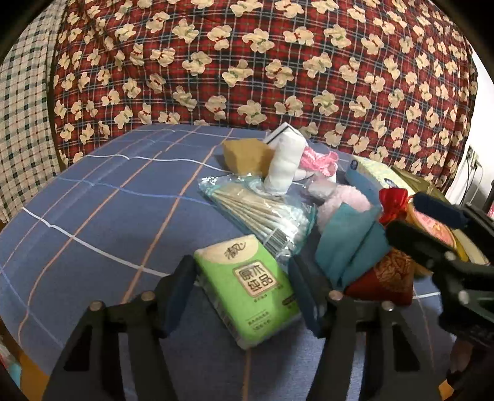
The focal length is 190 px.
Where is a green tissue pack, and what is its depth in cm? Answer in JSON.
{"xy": [242, 280], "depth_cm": 10.6}
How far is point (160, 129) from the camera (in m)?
0.434
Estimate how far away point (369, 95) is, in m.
0.364
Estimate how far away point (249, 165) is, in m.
0.240
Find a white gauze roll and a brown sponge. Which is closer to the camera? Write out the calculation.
White gauze roll: pixel (290, 146), depth ≈ 19.7 cm
Brown sponge: pixel (246, 156), depth ≈ 23.4 cm
Comparison: 19.7 < 23.4
Closer to the camera: white gauze roll
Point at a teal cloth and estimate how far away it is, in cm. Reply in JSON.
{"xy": [354, 242], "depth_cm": 12.2}
